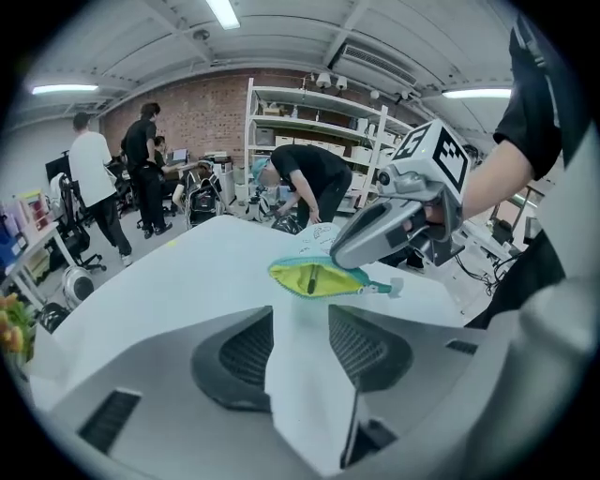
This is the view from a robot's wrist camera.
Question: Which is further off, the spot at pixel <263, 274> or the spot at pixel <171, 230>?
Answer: the spot at pixel <171, 230>

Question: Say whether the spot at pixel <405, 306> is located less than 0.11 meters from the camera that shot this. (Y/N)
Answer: N

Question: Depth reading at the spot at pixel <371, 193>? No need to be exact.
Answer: roughly 2.4 meters

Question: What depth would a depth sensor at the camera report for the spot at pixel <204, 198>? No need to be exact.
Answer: roughly 1.1 meters

